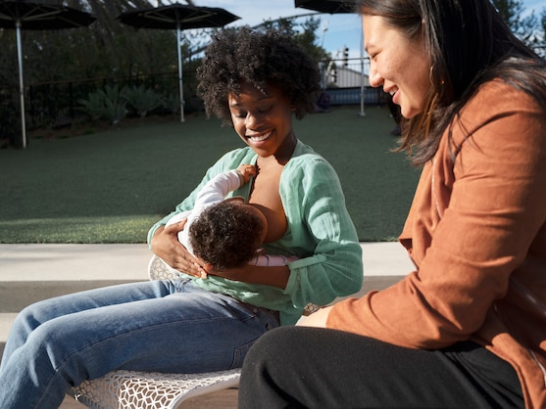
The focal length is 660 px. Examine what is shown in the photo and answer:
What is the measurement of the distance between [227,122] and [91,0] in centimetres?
1763

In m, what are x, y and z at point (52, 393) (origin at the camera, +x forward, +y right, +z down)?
(1.75, -0.59, 0.51)

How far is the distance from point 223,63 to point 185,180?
483 cm

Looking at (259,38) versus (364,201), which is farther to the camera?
(364,201)

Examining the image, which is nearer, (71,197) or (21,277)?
(21,277)

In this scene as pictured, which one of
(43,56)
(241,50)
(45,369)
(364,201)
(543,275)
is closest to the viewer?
(543,275)

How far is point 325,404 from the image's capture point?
4.30ft

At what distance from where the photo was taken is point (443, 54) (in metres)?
1.29

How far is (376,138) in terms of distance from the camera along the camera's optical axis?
10.2 meters

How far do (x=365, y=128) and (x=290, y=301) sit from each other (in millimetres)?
9765

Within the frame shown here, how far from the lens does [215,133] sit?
1172cm

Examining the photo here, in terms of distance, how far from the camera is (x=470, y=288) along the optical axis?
119 cm

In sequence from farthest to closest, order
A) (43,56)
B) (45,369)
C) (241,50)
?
(43,56) → (241,50) → (45,369)

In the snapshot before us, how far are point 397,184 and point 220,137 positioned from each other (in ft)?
17.5

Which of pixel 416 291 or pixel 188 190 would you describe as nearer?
pixel 416 291

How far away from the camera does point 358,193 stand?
5914 millimetres

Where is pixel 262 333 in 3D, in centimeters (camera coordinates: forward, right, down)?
(204, -3, 40)

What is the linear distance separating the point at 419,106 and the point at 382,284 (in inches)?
82.9

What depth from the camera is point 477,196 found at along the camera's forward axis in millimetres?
1169

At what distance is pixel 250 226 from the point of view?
185cm

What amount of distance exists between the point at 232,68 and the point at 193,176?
519 centimetres

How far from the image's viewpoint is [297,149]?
7.42 ft

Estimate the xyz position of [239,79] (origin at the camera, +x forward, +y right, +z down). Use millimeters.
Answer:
(2231, -113, -424)
